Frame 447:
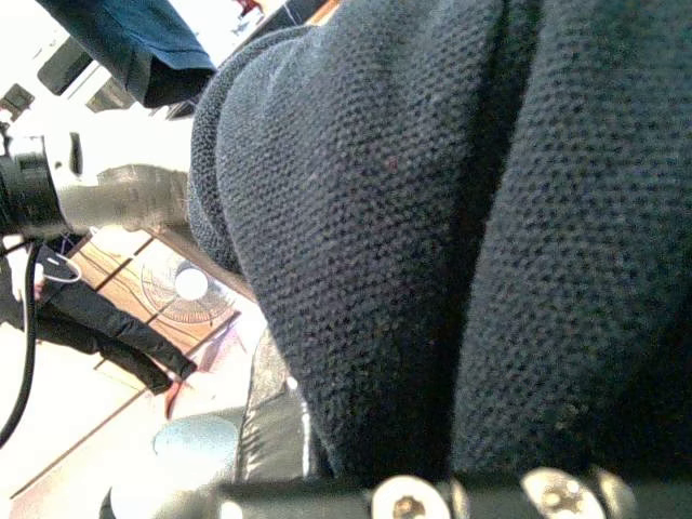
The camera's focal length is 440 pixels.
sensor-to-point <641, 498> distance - 0.06 meters
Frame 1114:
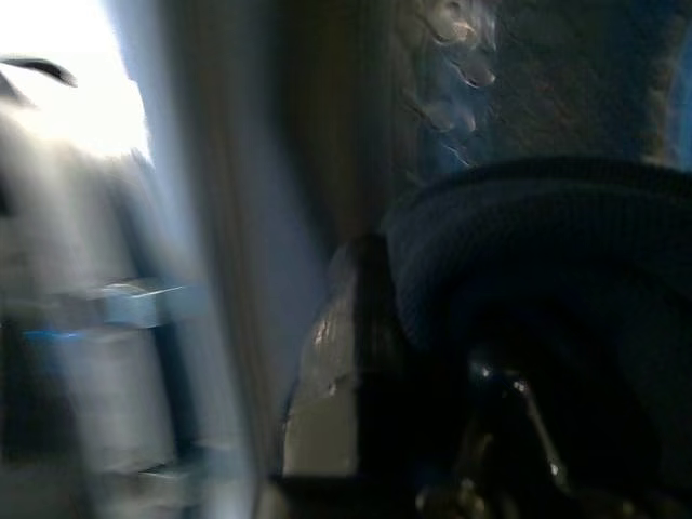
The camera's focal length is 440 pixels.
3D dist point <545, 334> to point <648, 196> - 0.02 meters
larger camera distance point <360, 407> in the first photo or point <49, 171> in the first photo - point <49, 171> in the first photo
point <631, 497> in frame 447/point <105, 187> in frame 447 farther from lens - point <105, 187> in frame 447
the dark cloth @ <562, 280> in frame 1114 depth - 0.06 meters
